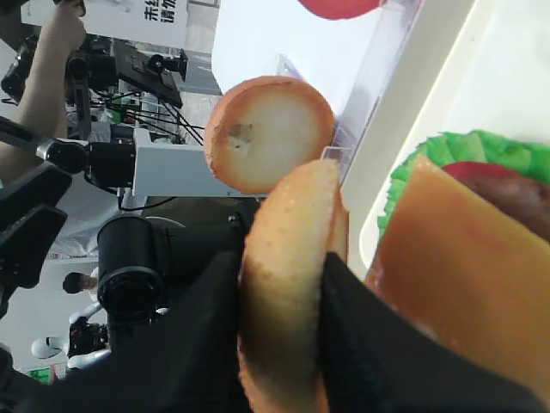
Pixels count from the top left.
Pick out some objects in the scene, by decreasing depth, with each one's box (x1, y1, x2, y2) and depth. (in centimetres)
1. clear plastic container: [277, 0, 423, 181]; 28.0 cm
2. white tray: [342, 0, 474, 278]; 24.2 cm
3. white tray: [358, 0, 550, 268]; 19.8 cm
4. red tomato slice: [442, 161, 521, 181]; 16.5 cm
5. green lettuce leaf: [377, 130, 550, 237]; 15.7 cm
6. orange cheese slice: [366, 158, 550, 405]; 14.5 cm
7. brown meat patty: [458, 176, 550, 243]; 13.6 cm

